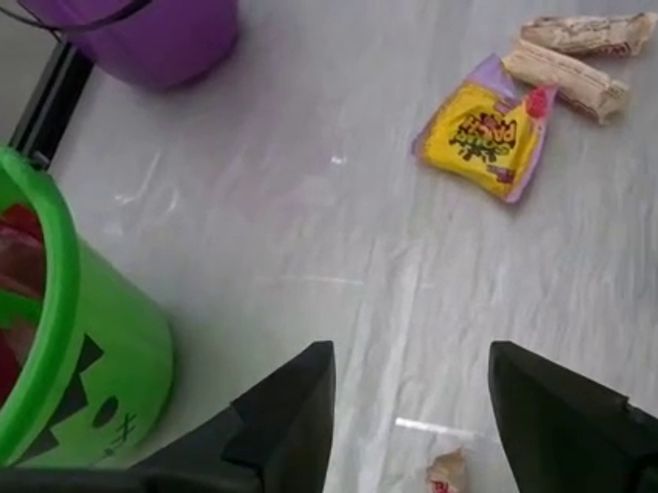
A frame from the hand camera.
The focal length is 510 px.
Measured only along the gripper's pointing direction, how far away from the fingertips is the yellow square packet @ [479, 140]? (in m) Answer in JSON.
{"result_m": 0.218}
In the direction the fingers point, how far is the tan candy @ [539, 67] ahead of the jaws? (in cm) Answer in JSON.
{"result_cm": 24.2}
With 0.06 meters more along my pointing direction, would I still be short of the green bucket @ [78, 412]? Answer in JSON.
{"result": true}
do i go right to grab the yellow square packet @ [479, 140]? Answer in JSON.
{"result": true}
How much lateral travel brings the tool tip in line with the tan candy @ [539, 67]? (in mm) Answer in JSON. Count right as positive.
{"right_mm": 95}
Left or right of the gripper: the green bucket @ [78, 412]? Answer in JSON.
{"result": "left"}
